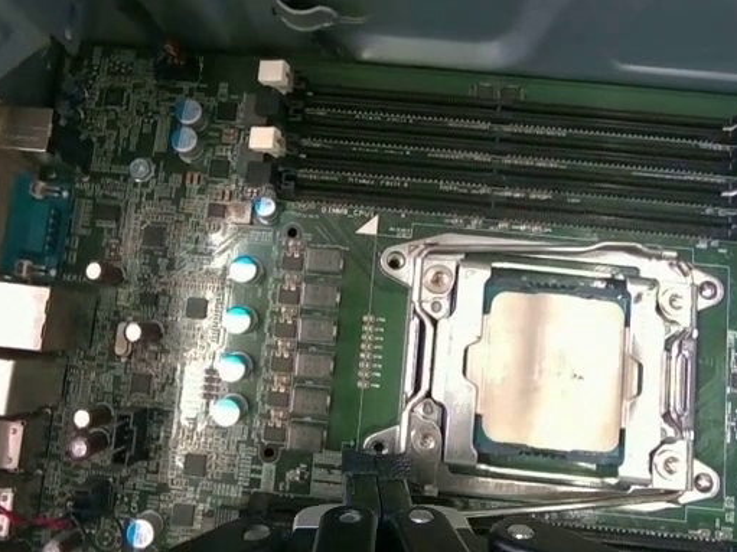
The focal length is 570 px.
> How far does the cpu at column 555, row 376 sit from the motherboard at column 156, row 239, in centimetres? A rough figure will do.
Roughly 13 cm.
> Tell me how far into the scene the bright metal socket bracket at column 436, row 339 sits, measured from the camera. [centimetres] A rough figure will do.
I'd say 17 cm.
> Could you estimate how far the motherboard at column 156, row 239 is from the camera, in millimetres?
176 mm, roughly.
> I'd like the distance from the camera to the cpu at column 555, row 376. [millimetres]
Roughly 167 mm from the viewpoint.
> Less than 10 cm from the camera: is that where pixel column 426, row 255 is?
No.
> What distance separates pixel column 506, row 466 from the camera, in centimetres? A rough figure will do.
Looks like 17 cm.
